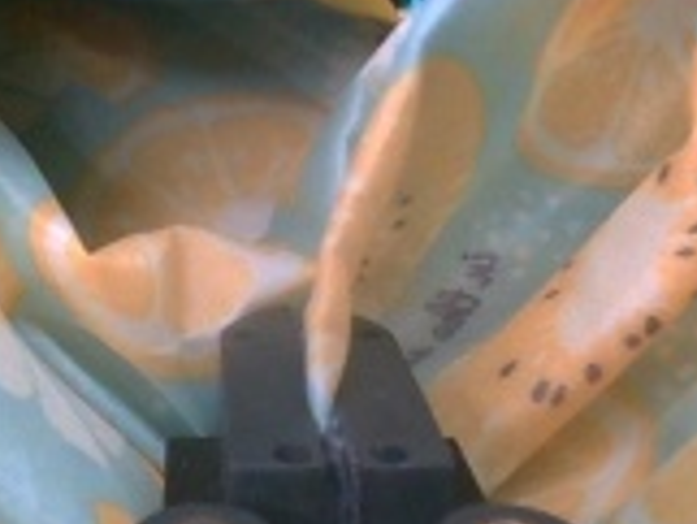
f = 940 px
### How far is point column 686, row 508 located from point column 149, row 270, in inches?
2.3 in

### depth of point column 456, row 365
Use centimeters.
10.7 cm

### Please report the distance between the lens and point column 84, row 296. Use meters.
0.097 m

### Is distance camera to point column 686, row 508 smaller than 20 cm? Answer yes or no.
yes

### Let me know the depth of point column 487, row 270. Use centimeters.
11.2 cm

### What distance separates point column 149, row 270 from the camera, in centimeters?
10.0 cm

